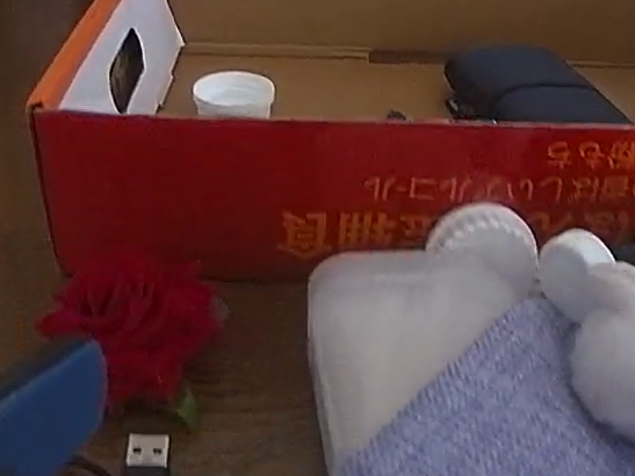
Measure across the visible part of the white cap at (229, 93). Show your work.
Actual size: about 4.2 cm
Edge pixels: (191, 93), (275, 95)
Apparent size = sqrt((275 - 191)^2 + (95 - 93)^2) = 84 px
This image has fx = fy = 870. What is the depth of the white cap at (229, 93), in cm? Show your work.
Depth = focal length * actual size / apparent size = 870 * 4.2 / 84 = 43.5 cm
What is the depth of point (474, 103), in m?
0.43
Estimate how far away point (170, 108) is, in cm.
44.3
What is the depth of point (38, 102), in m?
0.29
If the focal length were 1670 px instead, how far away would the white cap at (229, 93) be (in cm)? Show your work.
Depth = focal length * actual size / apparent size = 1670 * 4.2 / 84 = 83.5 cm
